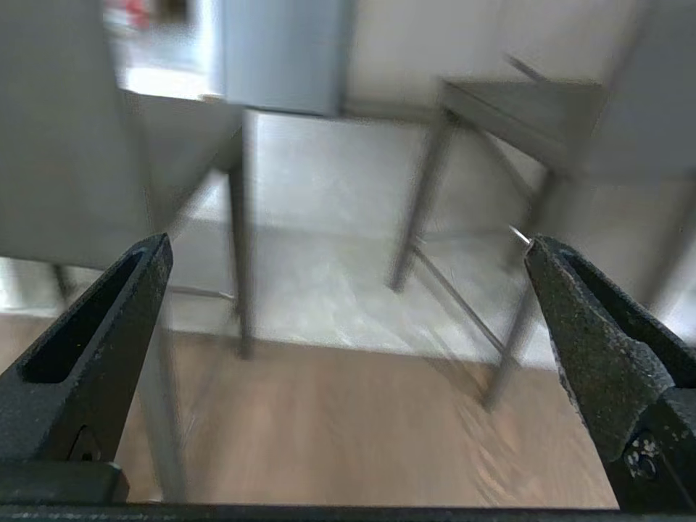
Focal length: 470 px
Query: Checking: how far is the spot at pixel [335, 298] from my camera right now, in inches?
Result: Around 48.9 inches.
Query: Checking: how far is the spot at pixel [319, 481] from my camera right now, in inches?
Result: Around 32.3 inches.
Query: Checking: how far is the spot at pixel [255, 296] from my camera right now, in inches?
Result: Around 47.5 inches.
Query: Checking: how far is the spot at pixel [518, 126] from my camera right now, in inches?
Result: Around 31.5 inches.
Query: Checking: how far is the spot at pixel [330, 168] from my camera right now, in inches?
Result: Around 75.8 inches.
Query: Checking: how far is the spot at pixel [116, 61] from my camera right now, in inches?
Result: Around 12.6 inches.
